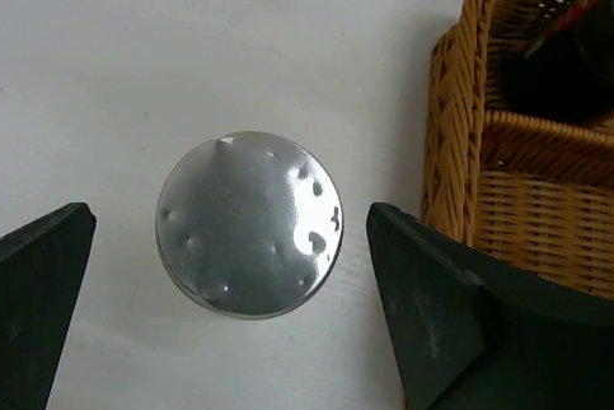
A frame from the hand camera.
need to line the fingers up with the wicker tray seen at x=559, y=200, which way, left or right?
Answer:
right
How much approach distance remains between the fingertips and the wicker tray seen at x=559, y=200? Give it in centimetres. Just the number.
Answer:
8.9
